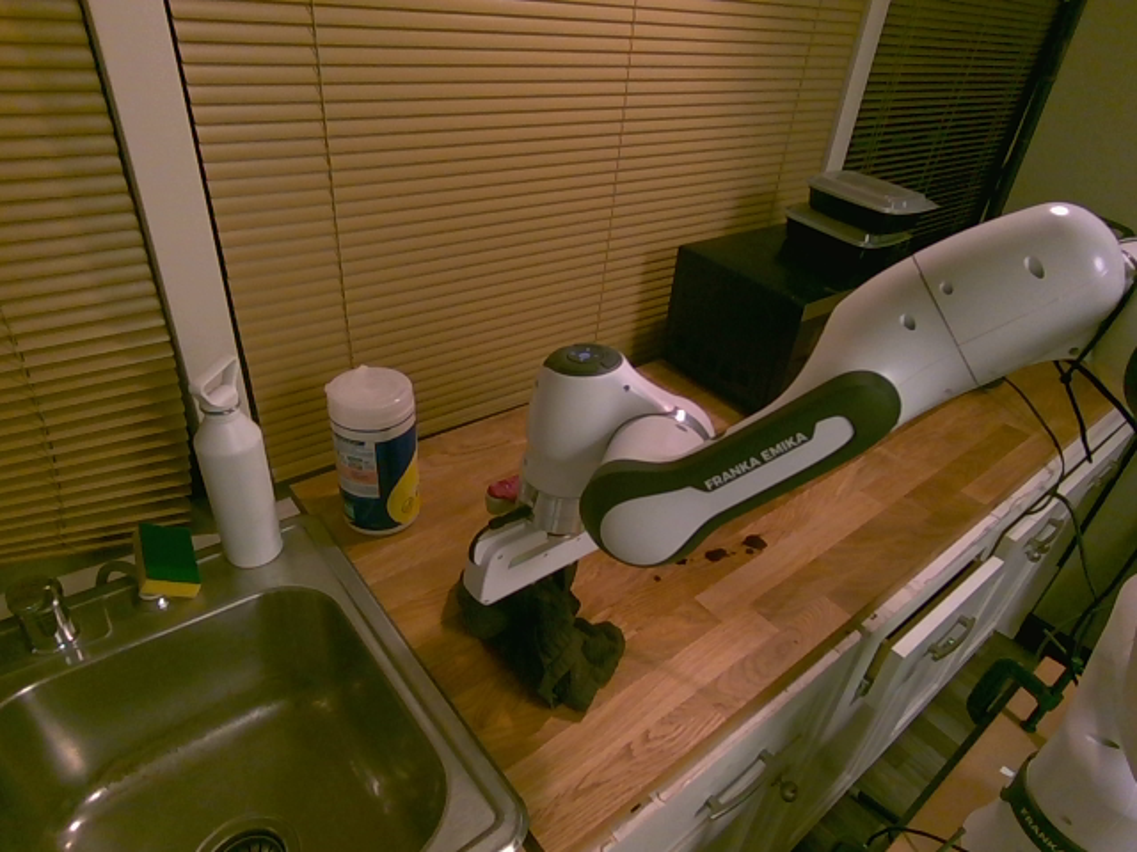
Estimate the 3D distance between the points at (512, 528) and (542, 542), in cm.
4.2
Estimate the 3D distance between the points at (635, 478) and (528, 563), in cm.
21.2
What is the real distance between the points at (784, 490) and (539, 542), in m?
0.268
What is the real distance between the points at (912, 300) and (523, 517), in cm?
38.5
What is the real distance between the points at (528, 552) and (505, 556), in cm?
3.5
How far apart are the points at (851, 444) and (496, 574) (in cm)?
35.1
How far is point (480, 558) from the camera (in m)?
0.680
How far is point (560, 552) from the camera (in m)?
0.741
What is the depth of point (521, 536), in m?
0.684
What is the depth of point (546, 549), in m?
0.723
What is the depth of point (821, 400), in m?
0.497
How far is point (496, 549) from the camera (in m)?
0.669
